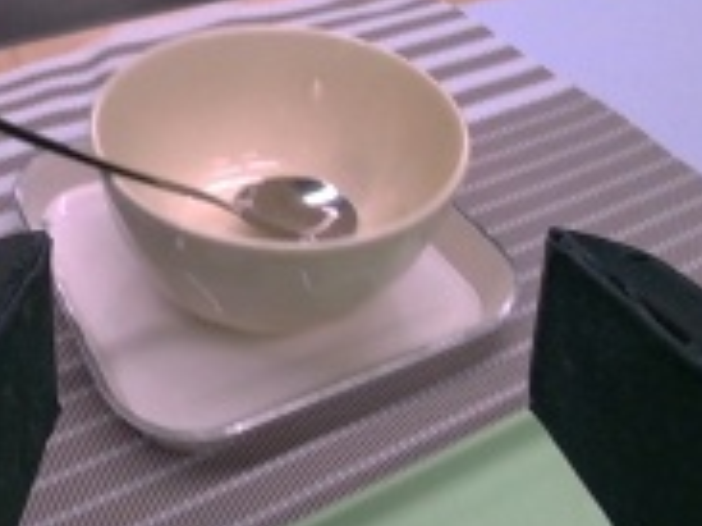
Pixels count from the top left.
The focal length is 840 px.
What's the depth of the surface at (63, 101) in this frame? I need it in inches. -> The estimated depth of the surface at (63, 101) from the camera is 14.6 inches.
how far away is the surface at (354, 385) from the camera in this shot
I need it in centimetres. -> Looking through the camera, the surface at (354, 385) is about 26.1 centimetres away.
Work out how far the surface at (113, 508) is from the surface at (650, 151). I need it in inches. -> Going straight from the surface at (113, 508) to the surface at (650, 151) covers 11.5 inches.
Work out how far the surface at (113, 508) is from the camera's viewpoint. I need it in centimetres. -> From where the picture was taken, the surface at (113, 508) is about 23.2 centimetres away.
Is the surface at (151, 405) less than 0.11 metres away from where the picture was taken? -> no
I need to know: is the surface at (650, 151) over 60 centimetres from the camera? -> no
